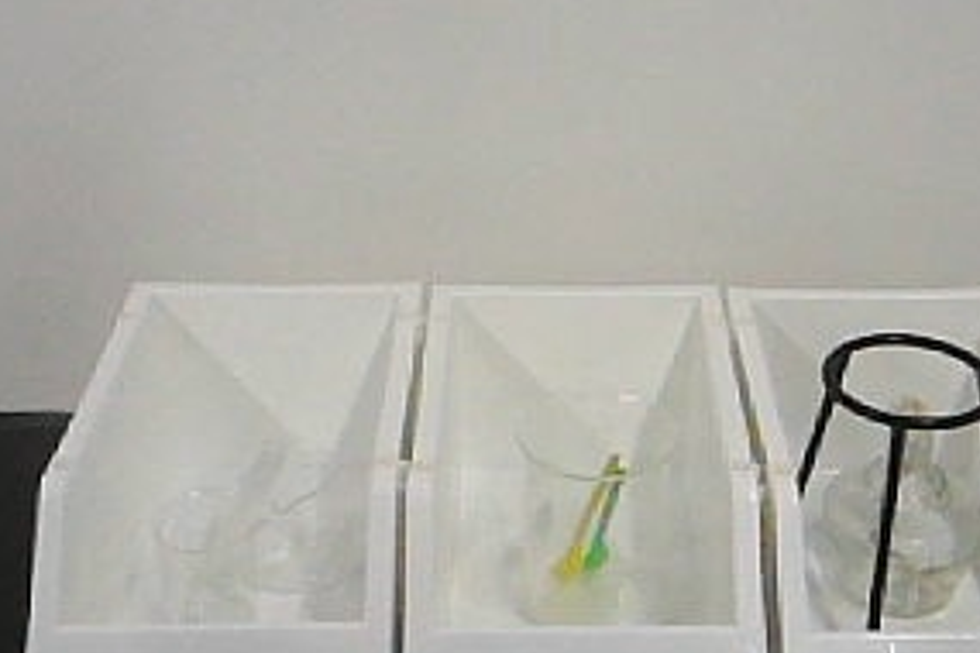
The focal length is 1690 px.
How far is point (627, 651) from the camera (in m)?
0.721
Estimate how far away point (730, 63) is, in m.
0.917
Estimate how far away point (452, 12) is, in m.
0.905
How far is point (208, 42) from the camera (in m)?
0.905
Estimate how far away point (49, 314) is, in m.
0.973
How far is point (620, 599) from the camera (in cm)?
83.9
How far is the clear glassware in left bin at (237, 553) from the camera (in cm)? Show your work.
True span ≈ 8.4 cm
Opposite edges: (153, 553), (321, 553)
Span in pixels = 321 - 153 = 168 px
Distance = focal length * true span / span in pixels = 1690 * 8.4 / 168 = 84.5 cm
